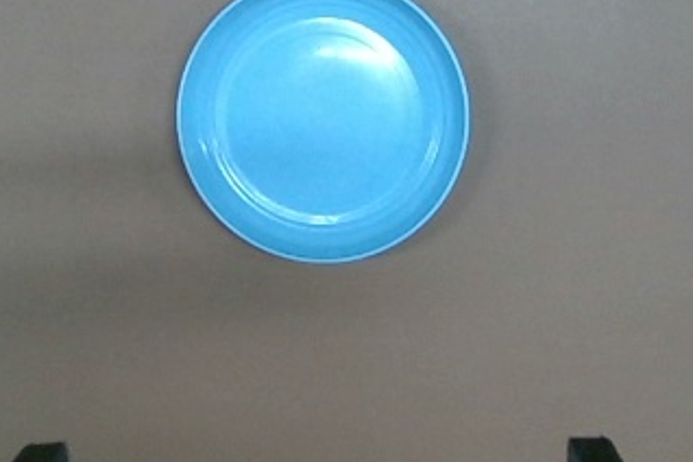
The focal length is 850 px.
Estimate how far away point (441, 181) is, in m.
0.579
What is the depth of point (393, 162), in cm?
59.0
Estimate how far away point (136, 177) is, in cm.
59.5
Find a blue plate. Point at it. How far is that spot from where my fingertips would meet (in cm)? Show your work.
Where the fingertips would meet: at (321, 452), depth: about 16.4 cm
Blue plate: at (321, 88), depth: about 58.4 cm
Ahead = object depth - fingertip depth = 58.4 - 16.4 = 42.0 cm
Right of the fingertips: about -2.8 cm
Down from the fingertips: about -9.9 cm
Distance = sqrt(ahead^2 + right^2 + down^2) = sqrt(42.0^2 + (-2.8)^2 + (-9.9)^2) = 43.2 cm
